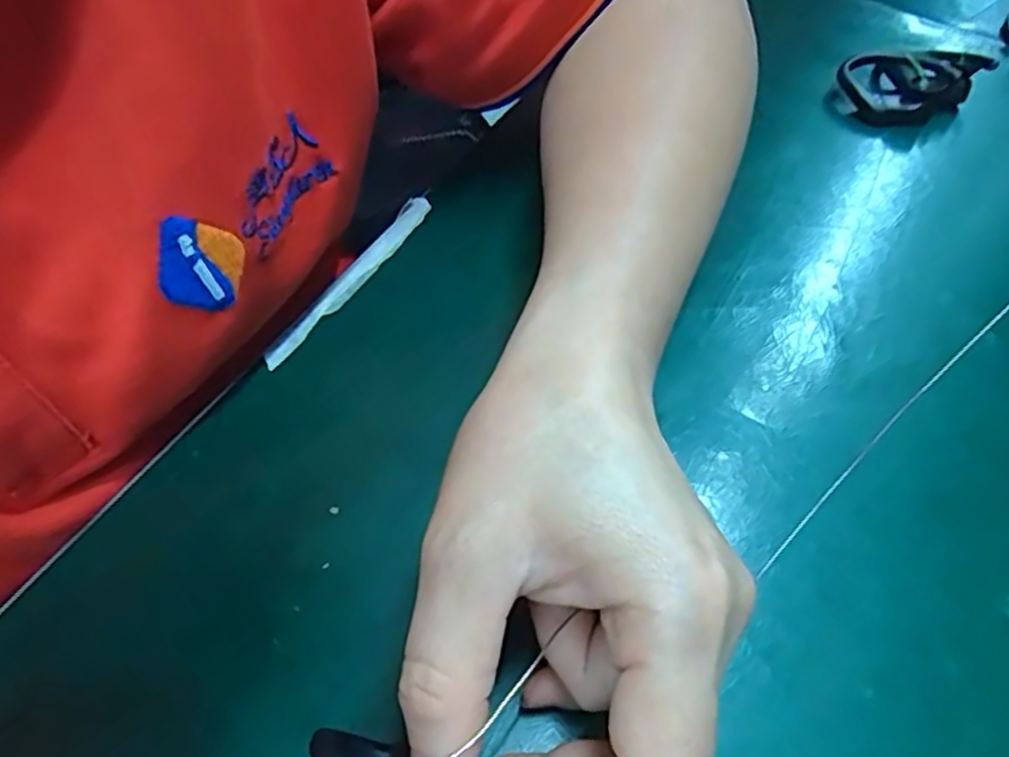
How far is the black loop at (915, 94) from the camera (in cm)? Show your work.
Opposite edges: (835, 75), (997, 67)
Real size ~ 7.9 cm
Size in pixels = sqrt((997 - 835)**2 + (75 - 67)**2) = 162 px
Focal length ~ 710 px
Distance = focal length * real size / size in pixels = 710 * 7.9 / 162 = 34.6 cm
